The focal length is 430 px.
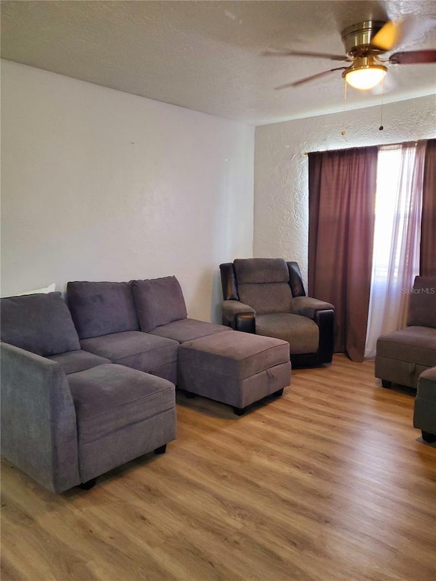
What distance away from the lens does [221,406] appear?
3.27 m

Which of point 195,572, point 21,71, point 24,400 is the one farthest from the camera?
point 21,71

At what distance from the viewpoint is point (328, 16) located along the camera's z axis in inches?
92.9

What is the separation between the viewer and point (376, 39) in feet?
8.47

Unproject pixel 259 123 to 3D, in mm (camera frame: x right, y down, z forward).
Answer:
(470, -1905, 4953)

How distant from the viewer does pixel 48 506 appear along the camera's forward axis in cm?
209

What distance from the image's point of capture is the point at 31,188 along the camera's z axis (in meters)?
3.20

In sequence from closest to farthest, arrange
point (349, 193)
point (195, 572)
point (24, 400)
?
1. point (195, 572)
2. point (24, 400)
3. point (349, 193)

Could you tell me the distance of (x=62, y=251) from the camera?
343cm

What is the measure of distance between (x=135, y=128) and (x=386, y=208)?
2.52 m

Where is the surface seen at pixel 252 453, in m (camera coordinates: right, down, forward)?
(0.20, 0.97, 2.57)

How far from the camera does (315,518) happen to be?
201 cm

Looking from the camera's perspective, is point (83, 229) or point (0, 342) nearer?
point (0, 342)

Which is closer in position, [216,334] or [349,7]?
[349,7]

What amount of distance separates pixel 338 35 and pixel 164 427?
8.37ft

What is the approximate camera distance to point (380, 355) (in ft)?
11.8

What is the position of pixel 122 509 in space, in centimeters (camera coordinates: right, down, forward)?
(-45, 105, 207)

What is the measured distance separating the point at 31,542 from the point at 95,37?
2.72m

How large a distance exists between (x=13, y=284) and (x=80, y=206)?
0.83m

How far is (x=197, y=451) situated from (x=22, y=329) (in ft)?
4.44

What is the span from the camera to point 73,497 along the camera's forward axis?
2.17m

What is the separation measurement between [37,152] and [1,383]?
176 cm

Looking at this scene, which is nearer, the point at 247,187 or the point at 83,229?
the point at 83,229
